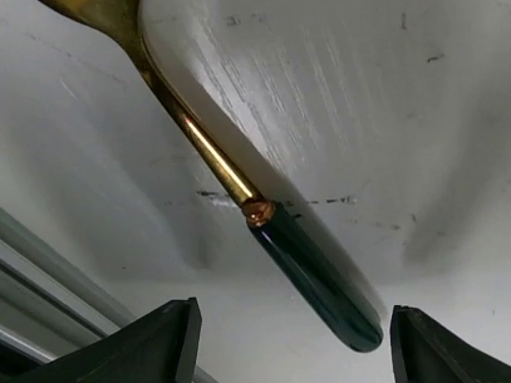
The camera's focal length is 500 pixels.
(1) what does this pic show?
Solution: A close-up of a gold and dark green utensil on a marked pale surface, with black gripper fingers at the bottom.
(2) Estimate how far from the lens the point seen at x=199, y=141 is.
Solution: 10.7cm
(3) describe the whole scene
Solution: A gold utensil with a dark green handle lies diagonally on a scuffed white-grey surface, its head cut off at the top left. Two black gripper fingers come in from the bottom edge, and there are silvery, rail-like strips in the lower left corner.
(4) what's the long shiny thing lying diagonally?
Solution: a gold utensil with a green handle
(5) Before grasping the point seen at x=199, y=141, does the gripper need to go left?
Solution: yes
